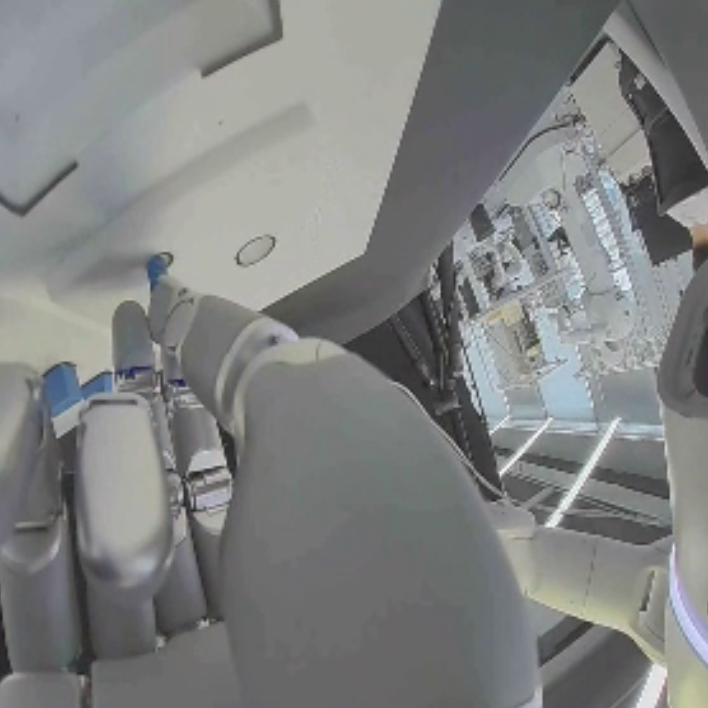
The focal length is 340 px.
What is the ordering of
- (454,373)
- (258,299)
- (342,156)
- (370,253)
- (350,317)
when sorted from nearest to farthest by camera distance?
1. (342,156)
2. (258,299)
3. (370,253)
4. (350,317)
5. (454,373)

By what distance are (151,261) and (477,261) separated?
340.2cm

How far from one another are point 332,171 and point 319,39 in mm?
67

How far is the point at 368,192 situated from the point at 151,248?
123 mm

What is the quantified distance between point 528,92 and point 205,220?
198 millimetres

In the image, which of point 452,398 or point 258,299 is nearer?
point 258,299

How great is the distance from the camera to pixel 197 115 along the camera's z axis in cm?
8.5

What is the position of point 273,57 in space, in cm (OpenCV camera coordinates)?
(-1.9, -6.9, 8.6)

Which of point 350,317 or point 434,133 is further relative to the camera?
point 350,317

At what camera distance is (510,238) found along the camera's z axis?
3.17 m

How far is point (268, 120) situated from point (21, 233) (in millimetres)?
85

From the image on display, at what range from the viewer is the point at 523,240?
3.10m

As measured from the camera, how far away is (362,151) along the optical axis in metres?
0.16

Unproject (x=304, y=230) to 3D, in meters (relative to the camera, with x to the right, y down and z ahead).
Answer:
(-0.026, -0.056, 0.191)

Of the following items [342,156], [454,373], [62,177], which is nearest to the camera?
[62,177]

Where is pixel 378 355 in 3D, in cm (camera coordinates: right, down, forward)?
(5.2, 0.2, 74.4)

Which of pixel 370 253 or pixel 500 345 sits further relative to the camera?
pixel 500 345

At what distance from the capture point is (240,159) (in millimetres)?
111

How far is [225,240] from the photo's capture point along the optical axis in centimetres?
14.6

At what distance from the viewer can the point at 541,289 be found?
3090 mm

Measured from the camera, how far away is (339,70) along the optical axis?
0.343 ft

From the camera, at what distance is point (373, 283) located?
1.301ft

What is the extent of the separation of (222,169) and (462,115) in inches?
5.29
